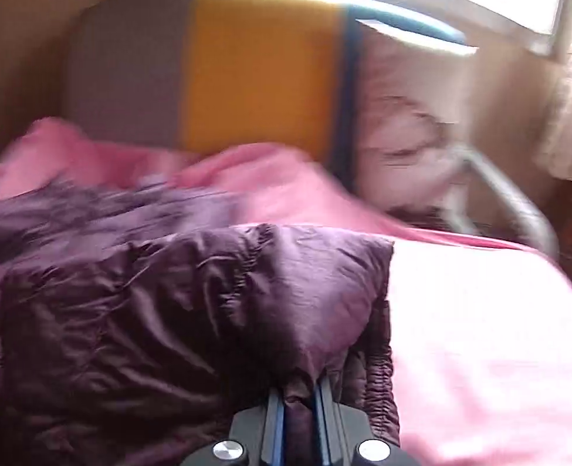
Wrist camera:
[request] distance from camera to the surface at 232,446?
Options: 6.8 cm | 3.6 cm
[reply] 6.8 cm
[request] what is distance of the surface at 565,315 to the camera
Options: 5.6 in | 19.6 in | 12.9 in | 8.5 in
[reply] 12.9 in
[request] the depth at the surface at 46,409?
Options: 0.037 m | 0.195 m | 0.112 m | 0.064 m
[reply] 0.112 m
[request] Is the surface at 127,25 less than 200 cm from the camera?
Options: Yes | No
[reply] Yes
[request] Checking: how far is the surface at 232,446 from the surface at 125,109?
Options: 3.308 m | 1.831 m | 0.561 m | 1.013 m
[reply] 1.013 m
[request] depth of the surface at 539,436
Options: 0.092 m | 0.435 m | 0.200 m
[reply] 0.200 m
